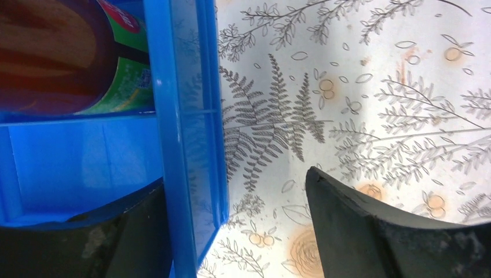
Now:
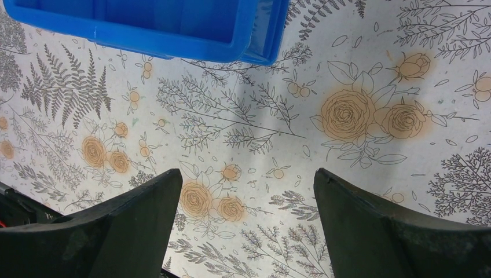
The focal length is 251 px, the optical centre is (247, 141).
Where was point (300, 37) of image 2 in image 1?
[246, 189]
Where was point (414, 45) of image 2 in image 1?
[361, 178]
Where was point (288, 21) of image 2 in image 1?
[230, 175]
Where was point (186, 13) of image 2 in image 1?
[116, 185]
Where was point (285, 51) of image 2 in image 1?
[236, 205]
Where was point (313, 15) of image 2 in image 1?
[254, 166]
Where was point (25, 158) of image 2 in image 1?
out of view
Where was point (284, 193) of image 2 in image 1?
out of view
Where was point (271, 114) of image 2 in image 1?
[241, 269]
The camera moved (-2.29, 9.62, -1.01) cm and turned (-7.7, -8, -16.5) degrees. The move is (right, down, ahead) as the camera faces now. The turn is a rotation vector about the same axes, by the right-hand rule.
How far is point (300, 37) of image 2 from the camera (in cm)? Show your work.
In image 1: (246, 189)
Lens distortion: small
Without the rotation = (246, 189) rotated by (7.7, 8, 16.5) degrees = (272, 158)
Parallax in y = 158 − 37 = 121 px
Pixels from centre = 158 − 141 = 17 px
Depth = (focal length × move down − pixels from centre × move ahead) / parallax = (251 × 9.62 − 17 × (-1.01)) / 121 = (2414.62 − (-17.17)) / 121 = 2431.79 / 121 = 20.1 cm
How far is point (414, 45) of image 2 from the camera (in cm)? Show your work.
In image 1: (361, 178)
Lens distortion: small
Without the rotation = (361, 178) rotated by (7.7, 8, 16.5) degrees = (391, 183)
Parallax in y = 183 − 45 = 138 px
Pixels from centre = 183 − 141 = 42 px
Depth = (focal length × move down − pixels from centre × move ahead) / parallax = (251 × 9.62 − 42 × (-1.01)) / 138 = (2414.62 − (-42.42)) / 138 = 2457.04 / 138 = 17.8 cm
